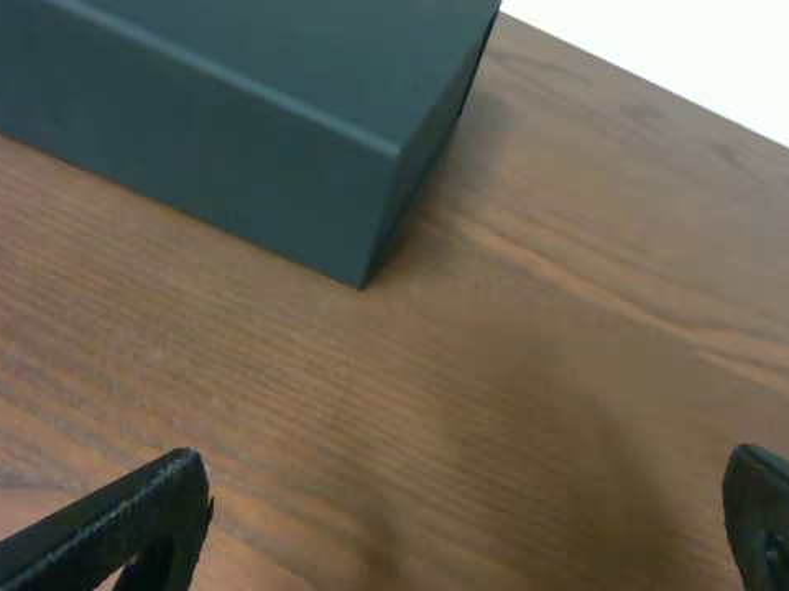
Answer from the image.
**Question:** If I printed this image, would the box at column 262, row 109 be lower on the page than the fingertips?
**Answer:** no

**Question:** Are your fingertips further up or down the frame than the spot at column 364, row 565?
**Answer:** up

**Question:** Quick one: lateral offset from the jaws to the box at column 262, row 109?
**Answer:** 7.0cm to the left

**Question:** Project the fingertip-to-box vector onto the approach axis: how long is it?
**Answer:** 12.6cm

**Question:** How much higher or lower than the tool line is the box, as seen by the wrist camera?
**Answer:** 5.2cm up

